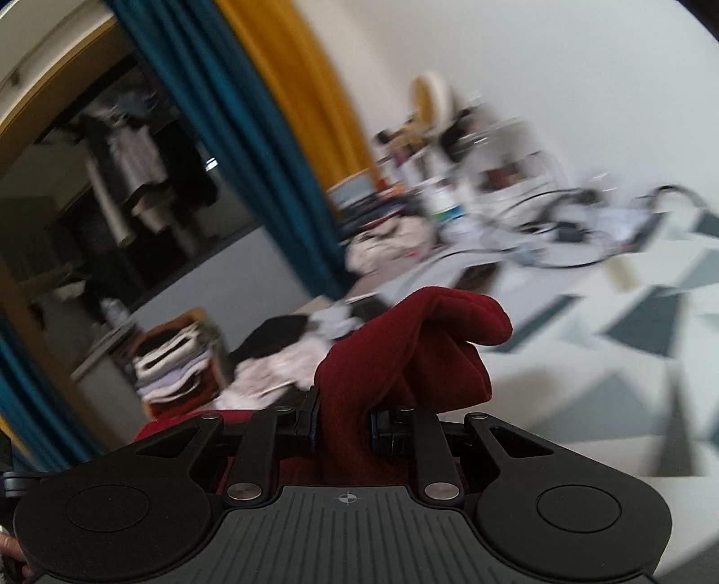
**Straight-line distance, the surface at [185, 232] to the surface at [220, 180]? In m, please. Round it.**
It's about 0.57 metres.

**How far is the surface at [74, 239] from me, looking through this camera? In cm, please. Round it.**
Looks like 255 centimetres.

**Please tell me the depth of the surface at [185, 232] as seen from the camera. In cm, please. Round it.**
The depth is 280 centimetres.

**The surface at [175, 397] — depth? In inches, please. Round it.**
60 inches, roughly.

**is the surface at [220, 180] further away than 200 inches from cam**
no

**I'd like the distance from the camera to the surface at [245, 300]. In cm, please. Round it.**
It's 294 centimetres away.

